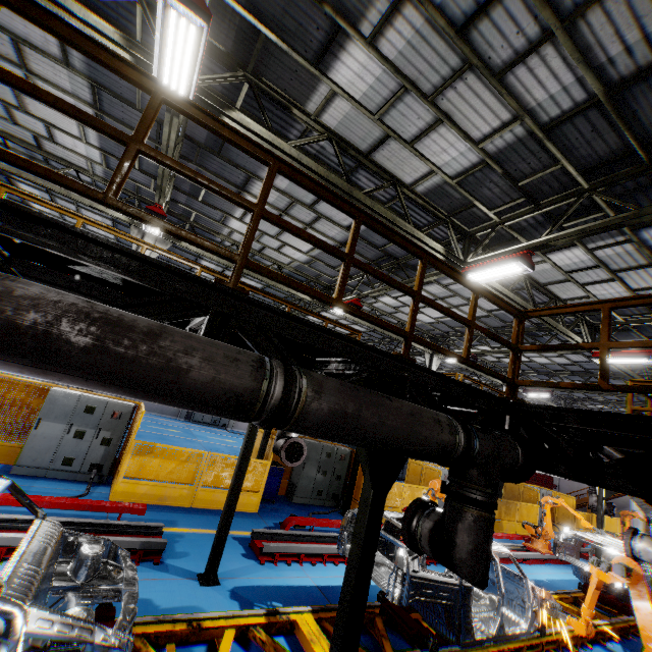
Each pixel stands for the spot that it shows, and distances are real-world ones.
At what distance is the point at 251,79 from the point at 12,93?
720cm

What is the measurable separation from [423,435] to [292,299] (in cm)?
1683

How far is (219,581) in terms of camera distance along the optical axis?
6.05 metres

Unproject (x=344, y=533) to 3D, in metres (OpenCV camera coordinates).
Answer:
(0.35, 3.83, 6.03)

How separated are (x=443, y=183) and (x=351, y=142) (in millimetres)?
2378

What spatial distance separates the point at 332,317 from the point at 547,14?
1713cm

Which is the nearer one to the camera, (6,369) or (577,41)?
(6,369)

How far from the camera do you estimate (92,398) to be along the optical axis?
9219 millimetres

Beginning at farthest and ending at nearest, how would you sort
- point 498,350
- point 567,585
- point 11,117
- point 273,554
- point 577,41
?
1. point 498,350
2. point 567,585
3. point 11,117
4. point 273,554
5. point 577,41

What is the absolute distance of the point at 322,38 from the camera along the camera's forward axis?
5.36m

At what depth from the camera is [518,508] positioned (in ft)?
54.5

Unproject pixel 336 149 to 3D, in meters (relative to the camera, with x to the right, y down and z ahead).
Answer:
(0.23, -3.84, 7.07)

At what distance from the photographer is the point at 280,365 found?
93.6 inches

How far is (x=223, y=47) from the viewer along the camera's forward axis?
5.92 m

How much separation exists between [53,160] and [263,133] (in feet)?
30.3

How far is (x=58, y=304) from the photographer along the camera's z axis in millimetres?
1721

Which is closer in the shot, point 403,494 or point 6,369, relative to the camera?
point 6,369

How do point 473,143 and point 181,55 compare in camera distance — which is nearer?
point 181,55

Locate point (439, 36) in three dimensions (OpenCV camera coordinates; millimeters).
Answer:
(1718, -4383, 4930)

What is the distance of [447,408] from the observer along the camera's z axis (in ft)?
18.7

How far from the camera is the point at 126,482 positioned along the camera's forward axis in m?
8.42

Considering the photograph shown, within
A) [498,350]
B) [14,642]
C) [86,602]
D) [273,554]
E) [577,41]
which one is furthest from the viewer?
[498,350]

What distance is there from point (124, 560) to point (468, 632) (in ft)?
17.4
